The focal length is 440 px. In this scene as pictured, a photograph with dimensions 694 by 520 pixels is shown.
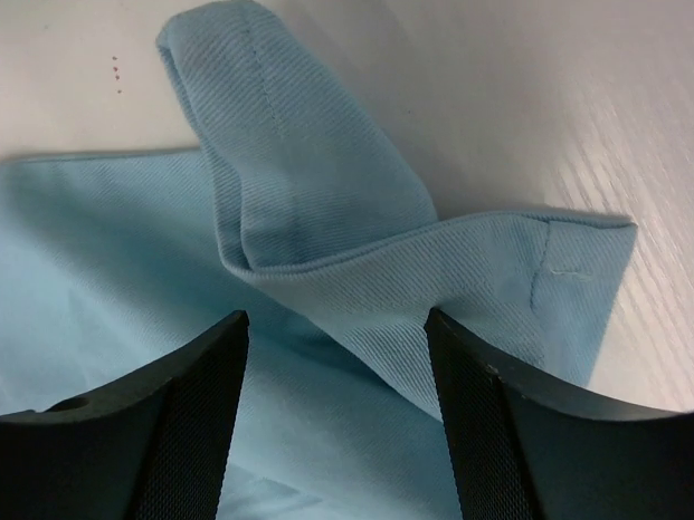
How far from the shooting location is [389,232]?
148mm

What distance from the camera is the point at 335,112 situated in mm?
135

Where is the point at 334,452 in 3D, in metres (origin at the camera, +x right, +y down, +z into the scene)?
(-0.005, 0.072, 0.161)

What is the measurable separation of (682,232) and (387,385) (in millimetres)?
111

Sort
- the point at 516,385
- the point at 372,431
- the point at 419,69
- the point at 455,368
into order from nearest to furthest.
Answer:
the point at 516,385, the point at 455,368, the point at 419,69, the point at 372,431

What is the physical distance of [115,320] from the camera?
0.600 feet

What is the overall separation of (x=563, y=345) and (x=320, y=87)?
0.120 meters

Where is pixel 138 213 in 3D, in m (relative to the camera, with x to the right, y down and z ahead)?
(-0.093, -0.021, 0.192)

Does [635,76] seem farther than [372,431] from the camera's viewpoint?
No

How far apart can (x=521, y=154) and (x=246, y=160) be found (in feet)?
0.286

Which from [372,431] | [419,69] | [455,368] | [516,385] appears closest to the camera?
[516,385]

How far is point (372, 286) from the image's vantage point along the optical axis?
0.140m

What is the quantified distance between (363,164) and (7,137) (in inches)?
7.00

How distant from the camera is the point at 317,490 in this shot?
168 millimetres

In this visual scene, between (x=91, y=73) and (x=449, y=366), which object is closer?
(x=449, y=366)

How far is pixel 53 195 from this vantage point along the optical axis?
20.2 cm

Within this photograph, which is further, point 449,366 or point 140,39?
point 140,39

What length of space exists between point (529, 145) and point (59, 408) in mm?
140

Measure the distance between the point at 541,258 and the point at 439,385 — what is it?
0.179ft

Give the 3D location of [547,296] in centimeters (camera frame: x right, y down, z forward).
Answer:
(6.8, 1.2, 15.0)

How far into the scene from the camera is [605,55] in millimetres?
124

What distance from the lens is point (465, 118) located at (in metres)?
0.141

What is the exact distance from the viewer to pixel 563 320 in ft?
0.498
